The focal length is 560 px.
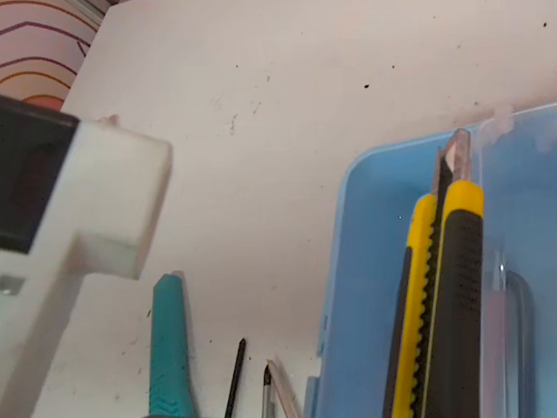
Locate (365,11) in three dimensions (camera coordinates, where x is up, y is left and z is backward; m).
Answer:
(0.166, -0.077, -0.492)

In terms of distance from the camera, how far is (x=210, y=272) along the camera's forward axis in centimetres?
48.5

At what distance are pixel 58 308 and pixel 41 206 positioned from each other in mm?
21

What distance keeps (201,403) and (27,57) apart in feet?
1.816

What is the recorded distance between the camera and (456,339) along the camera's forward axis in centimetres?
15.5

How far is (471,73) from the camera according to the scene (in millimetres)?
386

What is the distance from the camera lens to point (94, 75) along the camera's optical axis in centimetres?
76.8

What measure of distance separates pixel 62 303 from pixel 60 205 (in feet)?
0.064

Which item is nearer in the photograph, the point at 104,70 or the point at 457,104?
the point at 457,104

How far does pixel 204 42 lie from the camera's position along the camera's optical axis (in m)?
0.642

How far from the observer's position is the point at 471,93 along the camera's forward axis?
379 millimetres

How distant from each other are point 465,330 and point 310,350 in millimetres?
240

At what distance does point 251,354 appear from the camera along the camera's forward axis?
1.381 feet

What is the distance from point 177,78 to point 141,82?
0.213 feet

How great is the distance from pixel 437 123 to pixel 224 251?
198mm

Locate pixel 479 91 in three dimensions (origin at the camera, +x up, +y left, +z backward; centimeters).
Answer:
(7.9, -14.2, -37.5)

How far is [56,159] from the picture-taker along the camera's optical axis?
14.2 centimetres

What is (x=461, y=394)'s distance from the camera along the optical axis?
0.151m

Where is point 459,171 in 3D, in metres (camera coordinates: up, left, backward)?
(0.012, -0.062, -0.185)
